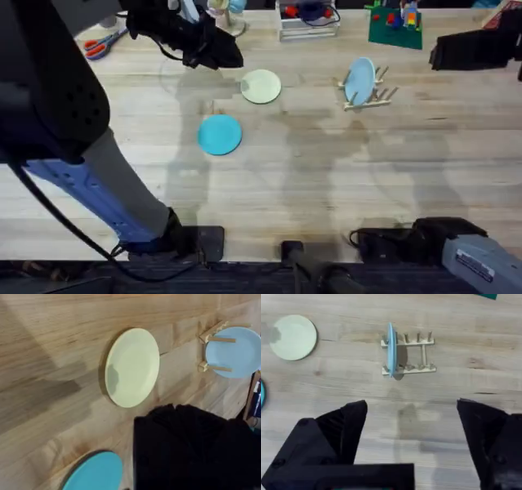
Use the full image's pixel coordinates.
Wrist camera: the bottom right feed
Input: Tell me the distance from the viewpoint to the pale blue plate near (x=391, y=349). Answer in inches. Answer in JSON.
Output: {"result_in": 14.7}
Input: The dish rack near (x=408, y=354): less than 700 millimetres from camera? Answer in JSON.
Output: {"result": true}
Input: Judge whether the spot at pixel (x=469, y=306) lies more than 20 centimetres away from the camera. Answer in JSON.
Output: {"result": true}
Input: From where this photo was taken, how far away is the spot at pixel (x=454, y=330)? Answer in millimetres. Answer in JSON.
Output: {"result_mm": 476}
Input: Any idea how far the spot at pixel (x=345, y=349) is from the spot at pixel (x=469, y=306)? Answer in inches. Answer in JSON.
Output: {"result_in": 12.8}
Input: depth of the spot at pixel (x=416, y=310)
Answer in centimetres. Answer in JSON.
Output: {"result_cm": 49.1}
